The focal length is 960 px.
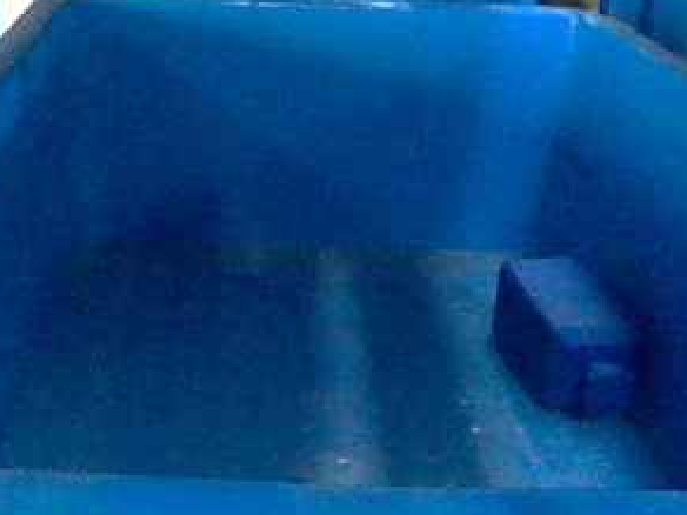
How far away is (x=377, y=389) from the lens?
47.1 centimetres

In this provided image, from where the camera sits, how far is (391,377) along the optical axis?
1.574 feet

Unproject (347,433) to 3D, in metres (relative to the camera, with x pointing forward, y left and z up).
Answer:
(0.440, 0.000, -0.079)

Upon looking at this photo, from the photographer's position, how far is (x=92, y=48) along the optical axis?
52.0 cm

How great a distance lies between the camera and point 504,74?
0.550 m

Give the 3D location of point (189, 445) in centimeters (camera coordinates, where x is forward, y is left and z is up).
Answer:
(42.1, 6.9, -8.3)

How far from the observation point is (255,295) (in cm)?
53.6

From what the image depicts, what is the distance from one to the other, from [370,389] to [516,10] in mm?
230

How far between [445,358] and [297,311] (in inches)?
3.34

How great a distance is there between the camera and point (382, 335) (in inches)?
20.13

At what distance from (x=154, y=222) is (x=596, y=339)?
268mm

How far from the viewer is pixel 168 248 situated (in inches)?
22.55

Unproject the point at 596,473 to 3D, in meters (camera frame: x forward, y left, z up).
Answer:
(0.427, -0.107, -0.092)

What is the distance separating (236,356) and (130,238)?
0.426ft

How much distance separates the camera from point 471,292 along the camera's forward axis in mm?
552

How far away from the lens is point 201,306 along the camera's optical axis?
0.519 metres
